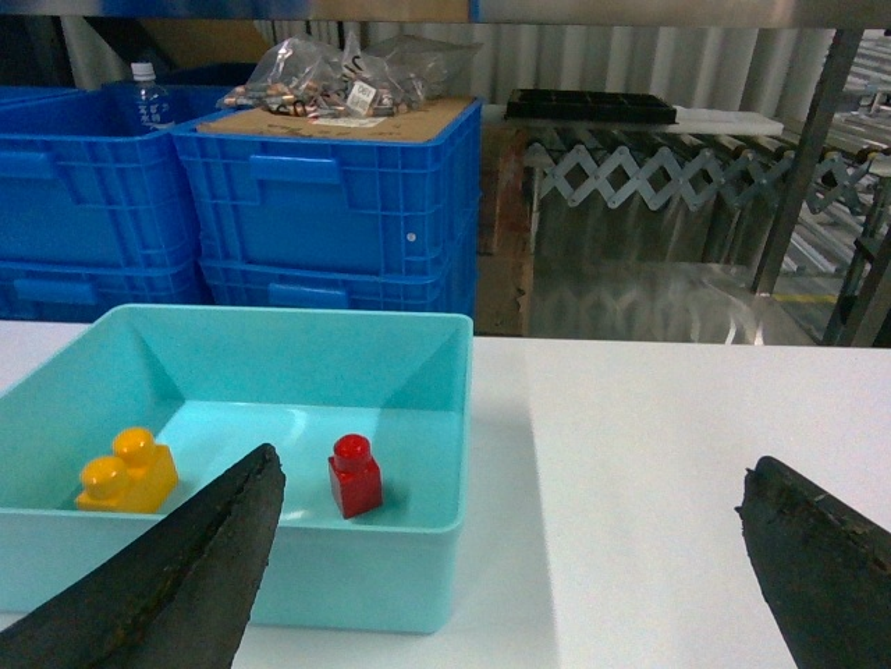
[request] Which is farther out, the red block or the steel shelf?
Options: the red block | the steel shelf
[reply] the steel shelf
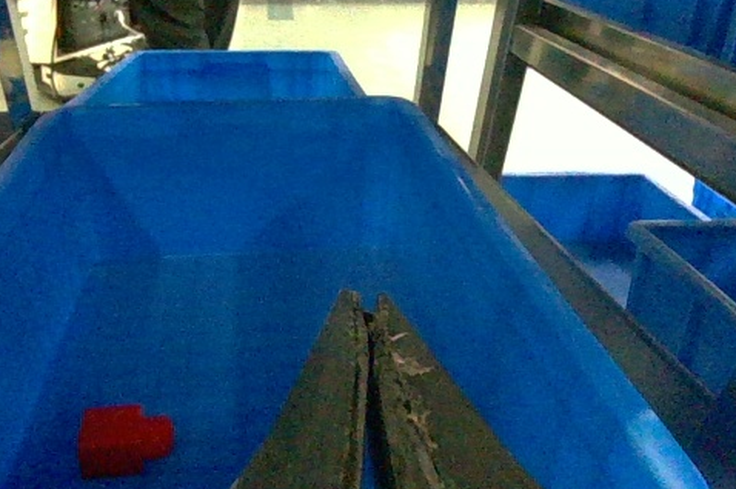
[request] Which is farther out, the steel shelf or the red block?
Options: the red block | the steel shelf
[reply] the steel shelf
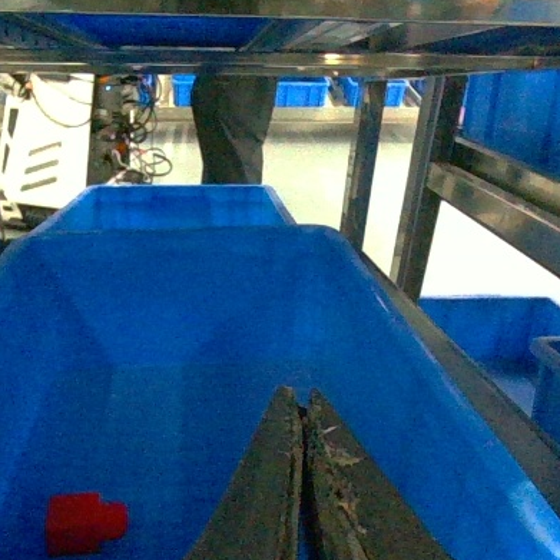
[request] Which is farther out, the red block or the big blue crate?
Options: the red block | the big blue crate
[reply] the red block
